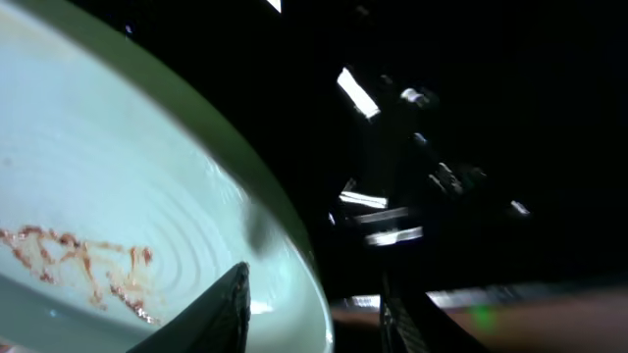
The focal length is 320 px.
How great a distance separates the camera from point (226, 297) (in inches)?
2.93

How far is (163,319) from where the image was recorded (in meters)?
0.154

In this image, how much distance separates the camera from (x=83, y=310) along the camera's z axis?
0.519ft

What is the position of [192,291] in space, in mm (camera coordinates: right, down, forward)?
(-50, 50, 135)

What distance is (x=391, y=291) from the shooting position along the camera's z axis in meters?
0.086

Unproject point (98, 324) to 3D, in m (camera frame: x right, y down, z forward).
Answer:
(-0.108, 0.076, 0.160)

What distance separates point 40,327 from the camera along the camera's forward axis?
0.505 feet

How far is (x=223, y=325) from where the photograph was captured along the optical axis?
7.4 centimetres

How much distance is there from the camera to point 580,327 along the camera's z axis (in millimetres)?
131

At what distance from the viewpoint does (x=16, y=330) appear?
0.151 meters

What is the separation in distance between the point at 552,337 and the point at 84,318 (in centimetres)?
22.4

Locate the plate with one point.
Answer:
(119, 196)

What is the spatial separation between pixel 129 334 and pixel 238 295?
0.381 ft

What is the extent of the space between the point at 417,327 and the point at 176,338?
0.155ft
